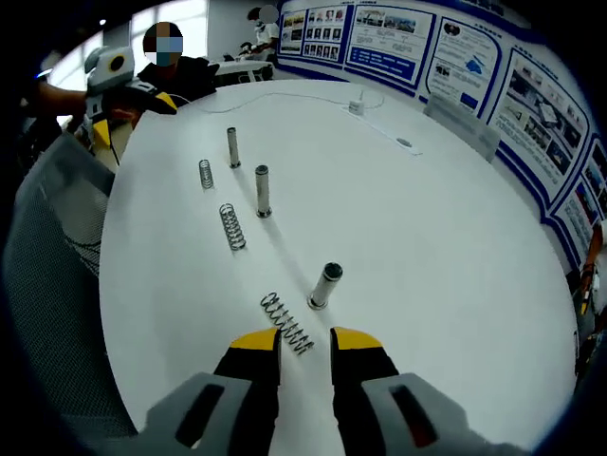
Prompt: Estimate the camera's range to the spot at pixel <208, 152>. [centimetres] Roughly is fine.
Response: 28cm

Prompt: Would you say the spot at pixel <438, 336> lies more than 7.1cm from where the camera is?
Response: Yes

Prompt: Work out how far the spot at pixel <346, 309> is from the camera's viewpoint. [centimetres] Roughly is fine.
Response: 16cm

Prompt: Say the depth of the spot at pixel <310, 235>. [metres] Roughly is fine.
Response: 0.20m

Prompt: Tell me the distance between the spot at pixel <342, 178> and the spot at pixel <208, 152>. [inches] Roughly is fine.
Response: 8in

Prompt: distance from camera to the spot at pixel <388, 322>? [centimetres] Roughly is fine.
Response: 15cm

